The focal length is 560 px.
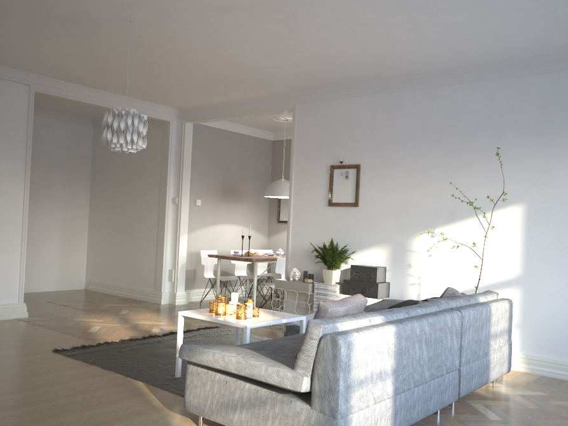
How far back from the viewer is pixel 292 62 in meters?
5.51

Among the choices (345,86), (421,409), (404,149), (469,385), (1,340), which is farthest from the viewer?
(345,86)

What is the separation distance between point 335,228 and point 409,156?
1.16 meters

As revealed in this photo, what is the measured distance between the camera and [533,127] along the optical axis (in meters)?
5.11

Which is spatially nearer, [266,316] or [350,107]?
[266,316]

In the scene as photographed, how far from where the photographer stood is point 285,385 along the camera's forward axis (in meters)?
2.74

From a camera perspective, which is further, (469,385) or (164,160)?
(164,160)

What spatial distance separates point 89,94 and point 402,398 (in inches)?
219

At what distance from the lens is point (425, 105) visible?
578 centimetres

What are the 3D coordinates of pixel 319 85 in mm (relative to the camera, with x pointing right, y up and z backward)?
(396, 1427, -6350)

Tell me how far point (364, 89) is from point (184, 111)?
2923 mm

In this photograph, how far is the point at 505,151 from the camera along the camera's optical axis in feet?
17.2

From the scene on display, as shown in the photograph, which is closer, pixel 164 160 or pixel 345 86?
pixel 345 86

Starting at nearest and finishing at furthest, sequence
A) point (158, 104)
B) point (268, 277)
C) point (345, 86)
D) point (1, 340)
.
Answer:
point (1, 340)
point (345, 86)
point (158, 104)
point (268, 277)

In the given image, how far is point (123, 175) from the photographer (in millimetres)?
8750

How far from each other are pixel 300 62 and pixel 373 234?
195cm

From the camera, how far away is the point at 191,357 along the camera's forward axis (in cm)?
317

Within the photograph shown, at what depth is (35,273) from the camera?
8603 mm

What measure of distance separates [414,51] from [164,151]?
14.0 feet

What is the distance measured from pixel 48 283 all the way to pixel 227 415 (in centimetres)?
664

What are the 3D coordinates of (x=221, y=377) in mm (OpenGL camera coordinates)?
(-341, -907, -3090)

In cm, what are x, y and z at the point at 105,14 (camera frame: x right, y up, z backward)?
(-140, 156, -444)

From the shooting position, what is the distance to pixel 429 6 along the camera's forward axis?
4.00m
